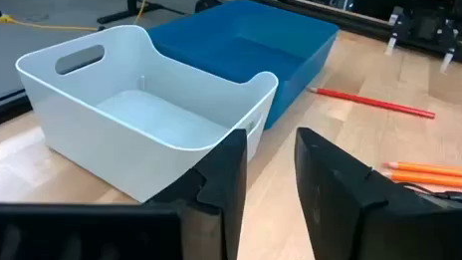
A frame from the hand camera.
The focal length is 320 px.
For an arm entering from the left edge of the camera's view, which of the red pencil near column 373, row 103 or the orange pencil near column 449, row 170 is first in line?
Answer: the red pencil
Is the red pencil near column 373, row 103's pixel x-coordinate greater than half the image width?
Answer: yes
